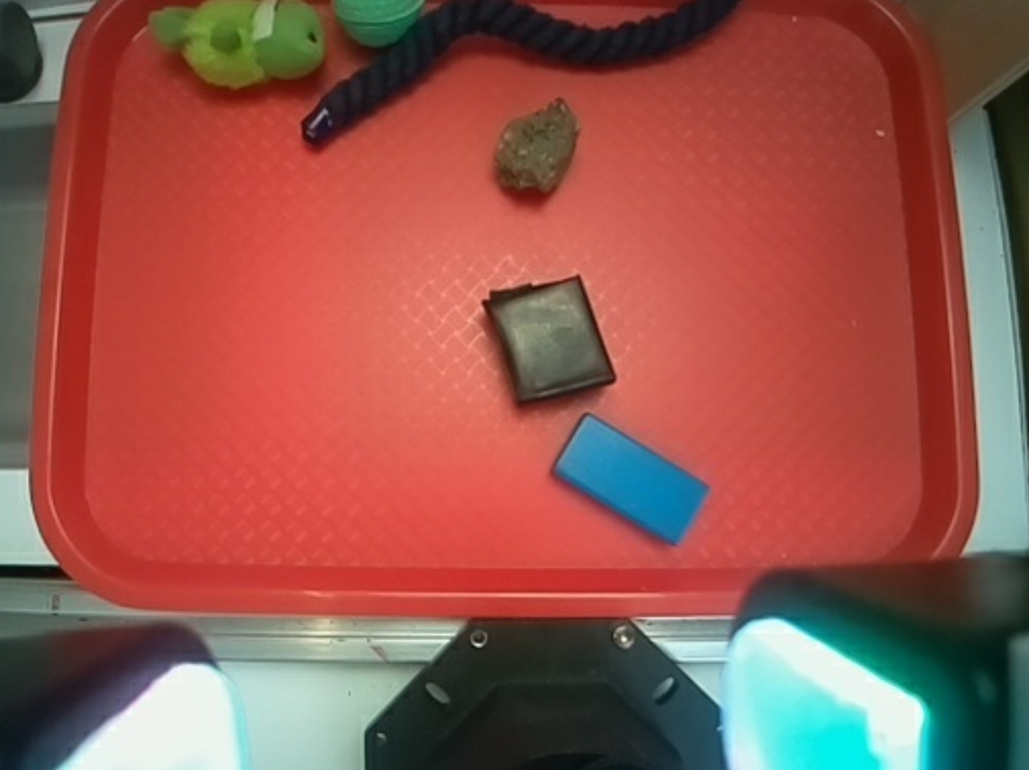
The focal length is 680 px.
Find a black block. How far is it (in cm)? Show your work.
Pixel: (549, 339)
Opposite edges: (531, 285), (567, 391)
Size in the image = √((567 − 531)² + (391 − 285)²) = 112 px
Actual size ≈ 4.7 cm
Distance from the camera = focal length × actual size ÷ size in the image = 680 × 4.7 ÷ 112 = 28.5 cm
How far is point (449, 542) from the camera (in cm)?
28.6
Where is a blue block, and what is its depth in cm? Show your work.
Pixel: (628, 475)
Opposite edges: (569, 442), (694, 518)
Size in the image = √((694 − 569)² + (518 − 442)²) = 146 px
Actual size ≈ 6.2 cm
Distance from the camera = focal length × actual size ÷ size in the image = 680 × 6.2 ÷ 146 = 28.9 cm
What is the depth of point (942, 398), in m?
0.29
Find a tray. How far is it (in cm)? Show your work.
Pixel: (219, 400)
Opposite edges: (44, 277), (963, 292)
Size in the image = √((963 − 44)² + (292 − 277)²) = 919 px
Actual size ≈ 40.2 cm
Distance from the camera = focal length × actual size ÷ size in the image = 680 × 40.2 ÷ 919 = 29.7 cm
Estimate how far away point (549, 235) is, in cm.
29.8
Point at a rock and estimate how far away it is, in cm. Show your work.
Pixel: (540, 147)
Opposite edges: (495, 174), (580, 134)
Size in the image = √((580 − 495)² + (174 − 134)²) = 94 px
Actual size ≈ 4.0 cm
Distance from the camera = focal length × actual size ÷ size in the image = 680 × 4.0 ÷ 94 = 28.9 cm
